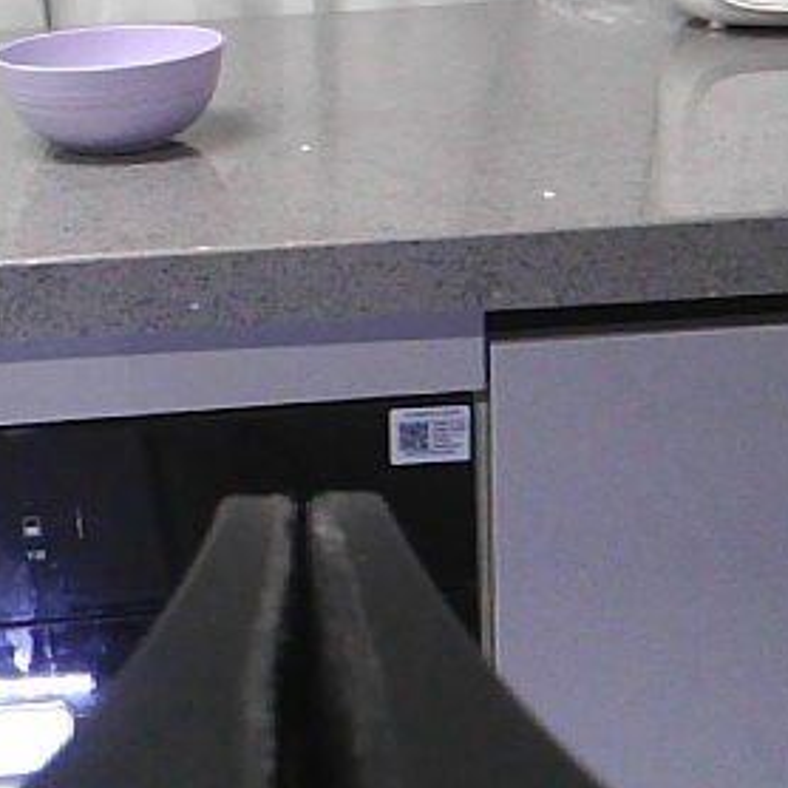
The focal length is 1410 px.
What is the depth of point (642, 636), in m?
0.73
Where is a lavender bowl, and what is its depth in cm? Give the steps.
Location: (109, 92)
Opposite edges: (7, 89), (214, 89)
Apparent span = 214 − 7 = 207 px
Physical span ≈ 11.4 cm
Depth = focal length × physical span / apparent span = 1410 × 11.4 / 207 = 77.7 cm
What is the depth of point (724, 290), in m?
0.65
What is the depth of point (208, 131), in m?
0.84
